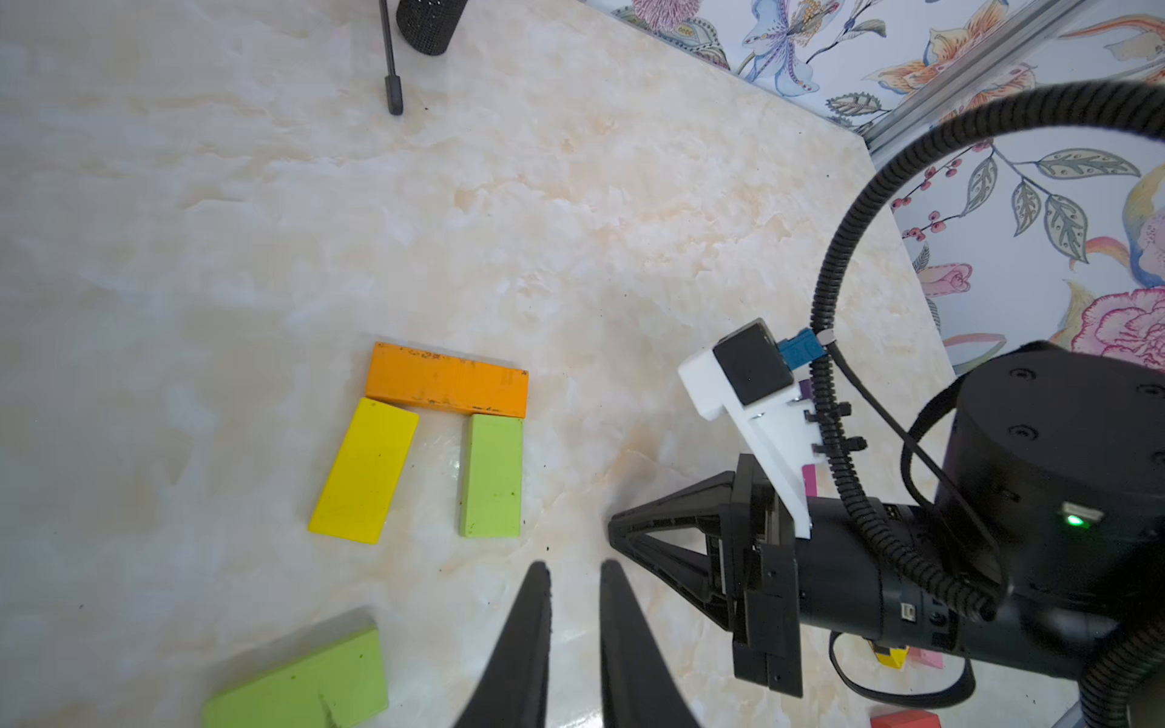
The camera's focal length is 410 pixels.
Of the orange block at (448, 380) and the yellow block at (364, 471), the shallower in depth is the yellow block.
The estimated distance from the yellow block at (364, 471) to the lime green block at (492, 477) is 62 mm.
The true width of the lime green block at (492, 477) is 33 mm.
